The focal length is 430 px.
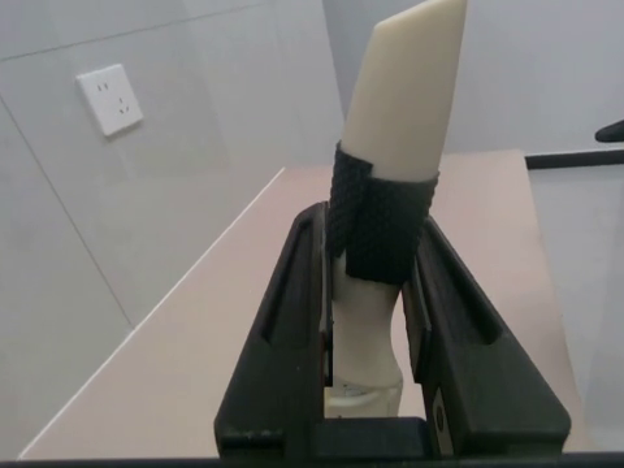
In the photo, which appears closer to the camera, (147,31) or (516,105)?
(147,31)

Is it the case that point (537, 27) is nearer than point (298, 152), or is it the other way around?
point (298, 152)

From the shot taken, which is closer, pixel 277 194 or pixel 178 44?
pixel 178 44

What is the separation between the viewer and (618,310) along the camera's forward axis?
1.495 meters

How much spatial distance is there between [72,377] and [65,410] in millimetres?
40

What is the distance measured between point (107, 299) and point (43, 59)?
327 millimetres

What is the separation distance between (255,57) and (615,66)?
6.831 feet

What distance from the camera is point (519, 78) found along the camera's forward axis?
2.215m

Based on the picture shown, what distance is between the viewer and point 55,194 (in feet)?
1.831

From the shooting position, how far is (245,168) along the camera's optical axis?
1.030m

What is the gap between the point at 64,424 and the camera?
53.4cm

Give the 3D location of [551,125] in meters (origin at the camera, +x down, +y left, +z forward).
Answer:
(-0.611, -1.348, 2.327)

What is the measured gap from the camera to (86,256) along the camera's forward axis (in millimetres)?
598

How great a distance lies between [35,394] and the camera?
519 millimetres

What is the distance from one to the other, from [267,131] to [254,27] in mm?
252

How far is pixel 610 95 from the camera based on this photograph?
221.9cm

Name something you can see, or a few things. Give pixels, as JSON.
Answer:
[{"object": "handle", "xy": [404, 78]}]

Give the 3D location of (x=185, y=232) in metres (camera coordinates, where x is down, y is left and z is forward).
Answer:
(-0.004, 0.237, 0.810)
